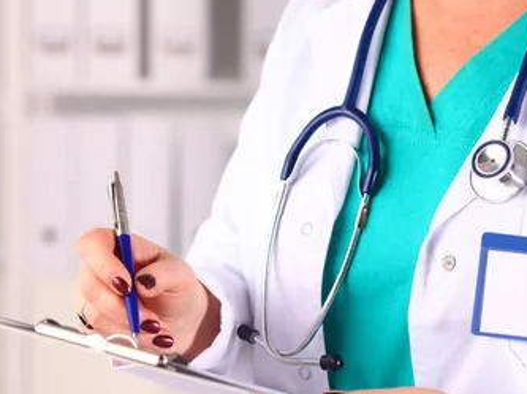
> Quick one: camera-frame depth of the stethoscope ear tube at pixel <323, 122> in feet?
4.6 ft.
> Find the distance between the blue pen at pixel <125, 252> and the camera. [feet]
4.3 ft.
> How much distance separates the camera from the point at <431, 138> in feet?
4.5 ft.
